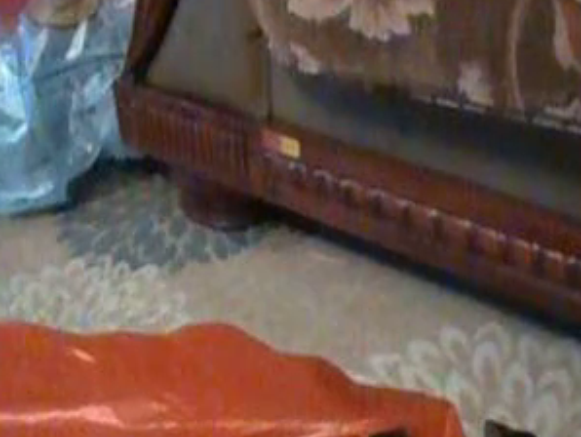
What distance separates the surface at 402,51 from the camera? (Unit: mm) Roughly 596 millimeters.
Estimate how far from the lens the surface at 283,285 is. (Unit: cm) Roughly 88.6 centimeters.
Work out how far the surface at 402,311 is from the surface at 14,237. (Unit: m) Roughly 0.588 meters.
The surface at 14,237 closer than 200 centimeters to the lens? Yes.
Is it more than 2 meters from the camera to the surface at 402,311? No.
